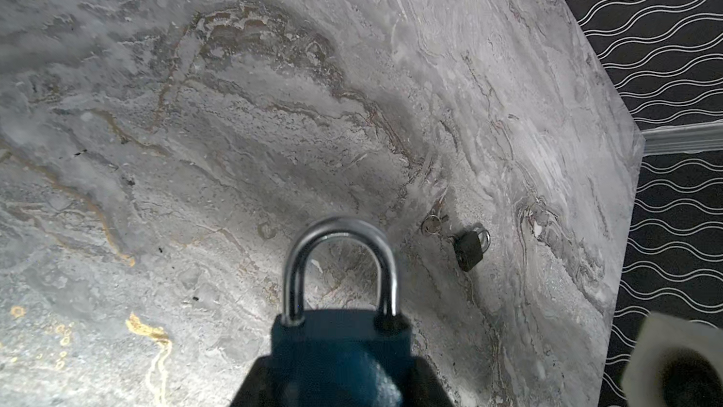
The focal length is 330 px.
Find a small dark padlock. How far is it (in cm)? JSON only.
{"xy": [471, 247], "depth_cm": 34.7}
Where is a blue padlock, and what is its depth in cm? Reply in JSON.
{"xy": [340, 385], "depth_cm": 8.2}
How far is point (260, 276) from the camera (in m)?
0.237
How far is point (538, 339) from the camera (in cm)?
43.5
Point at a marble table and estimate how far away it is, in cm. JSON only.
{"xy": [138, 144], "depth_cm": 19.7}
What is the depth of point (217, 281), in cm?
22.2
